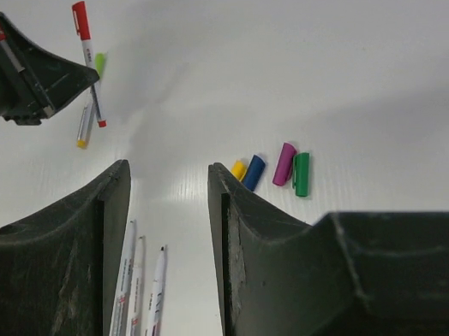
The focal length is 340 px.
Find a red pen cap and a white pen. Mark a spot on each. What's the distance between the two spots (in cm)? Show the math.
Red pen cap: at (283, 173), depth ≈ 32.0 cm
White pen: at (155, 302), depth ≈ 32.0 cm
Offset in the image plane ≈ 17.4 cm
Depth offset = 32.0 - 32.0 = 0.0 cm
Straight-line distance = √(offset in the image plane² + depth offset²) = √(17.4² + 0.0²) = 17.4 cm
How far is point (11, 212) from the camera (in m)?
0.442
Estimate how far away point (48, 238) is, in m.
0.066
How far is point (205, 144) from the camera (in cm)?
37.2
